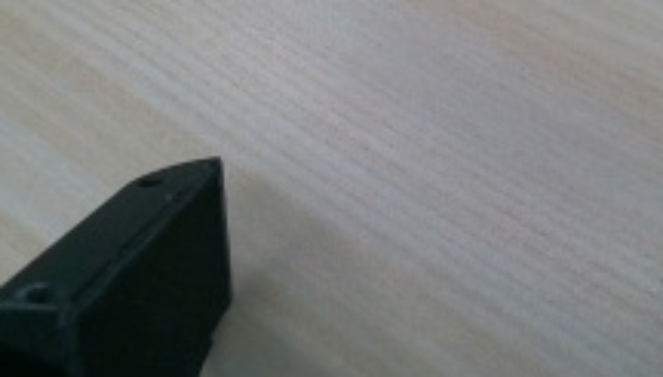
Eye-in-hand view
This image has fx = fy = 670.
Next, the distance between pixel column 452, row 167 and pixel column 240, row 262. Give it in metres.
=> 0.038
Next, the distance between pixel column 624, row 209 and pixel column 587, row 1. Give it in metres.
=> 0.044
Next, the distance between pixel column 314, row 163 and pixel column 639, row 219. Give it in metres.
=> 0.055
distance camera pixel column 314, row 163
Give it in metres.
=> 0.115
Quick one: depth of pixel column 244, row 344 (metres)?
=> 0.105
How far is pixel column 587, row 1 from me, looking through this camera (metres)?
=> 0.121
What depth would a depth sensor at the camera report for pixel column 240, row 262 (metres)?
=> 0.110
